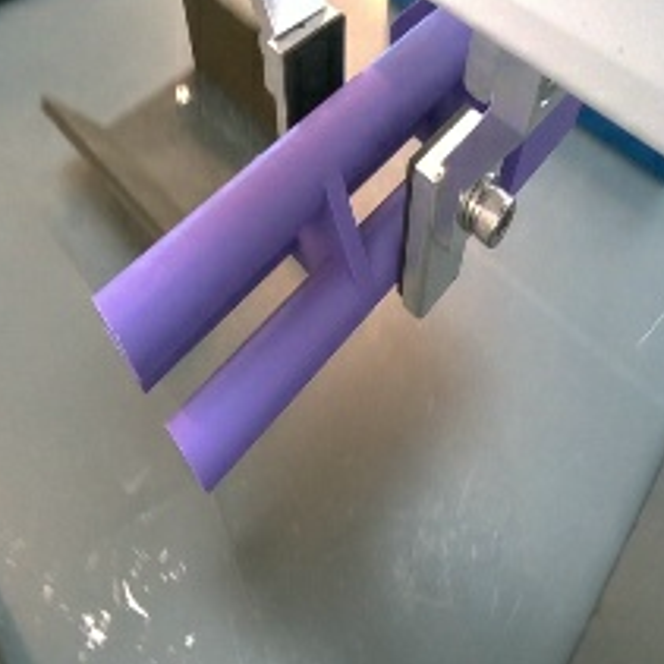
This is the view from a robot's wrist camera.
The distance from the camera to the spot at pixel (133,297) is 9.5cm.
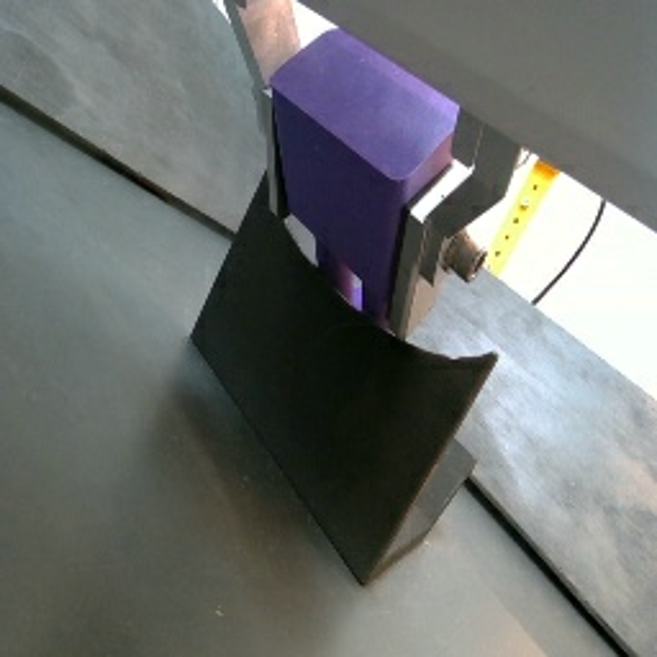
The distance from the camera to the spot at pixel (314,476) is 15.6cm.
